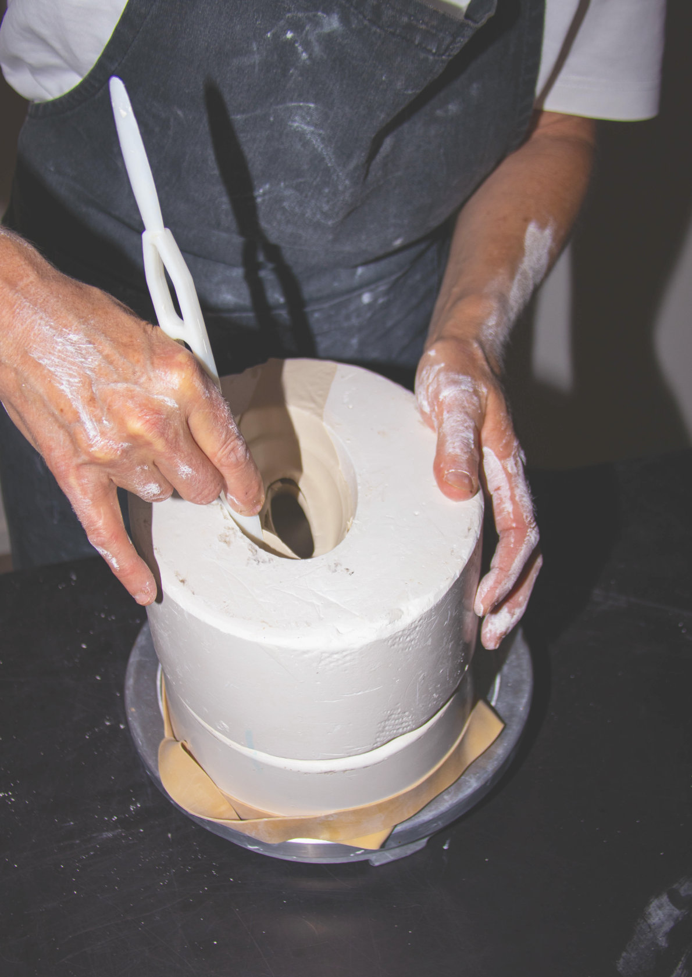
Input: What is the longest dimension of the white plastic tool at (x=168, y=263)? Roughly is fine.
Output: 10 inches
Input: Set the gripper width for the white plaster mold at (x=322, y=617): how wide is it? Roughly is fine.
Output: 7 inches
Input: In this picture, how far from the camera is the white plastic tool at (x=168, y=263)? Roughly is fine.
Output: 20 inches
Input: How long is the metal turntable at (x=407, y=835) please? Roughly is fine.
Output: 10 inches
